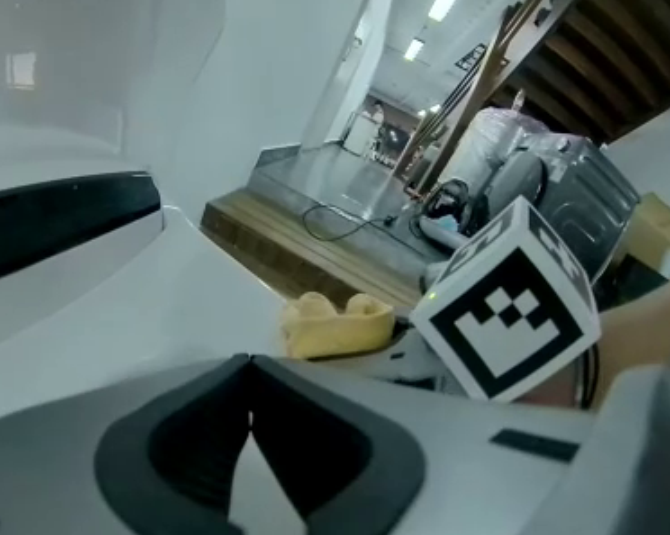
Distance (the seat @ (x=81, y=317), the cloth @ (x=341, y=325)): 19 cm.
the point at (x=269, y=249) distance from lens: 96 cm.
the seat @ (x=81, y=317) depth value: 13 cm.
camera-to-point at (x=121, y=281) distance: 17 cm.
